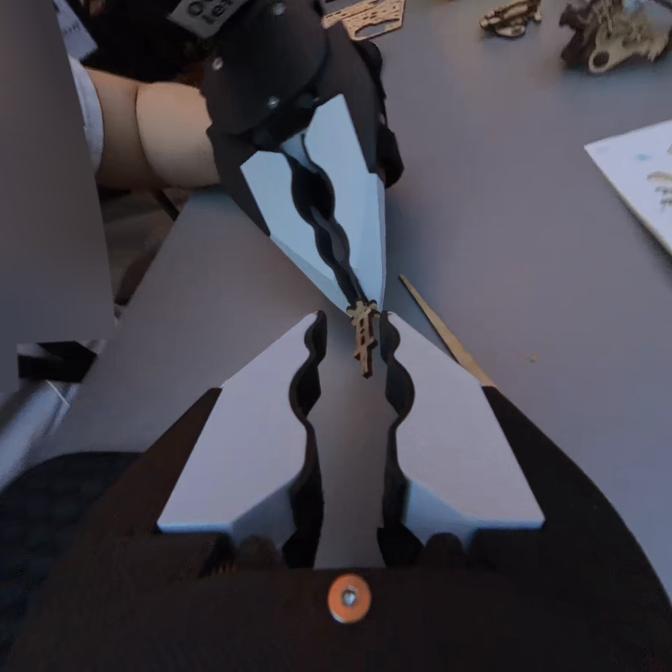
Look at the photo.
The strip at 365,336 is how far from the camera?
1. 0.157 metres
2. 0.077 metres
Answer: 1.
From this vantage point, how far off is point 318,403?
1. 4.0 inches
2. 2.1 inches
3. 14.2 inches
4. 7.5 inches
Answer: 4.
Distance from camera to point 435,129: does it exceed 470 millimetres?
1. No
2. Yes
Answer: 1.
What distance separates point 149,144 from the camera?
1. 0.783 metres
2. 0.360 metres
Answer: 2.
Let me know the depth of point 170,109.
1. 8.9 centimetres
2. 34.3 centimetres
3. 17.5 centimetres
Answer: 2.
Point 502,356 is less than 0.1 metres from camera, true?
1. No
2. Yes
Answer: 1.
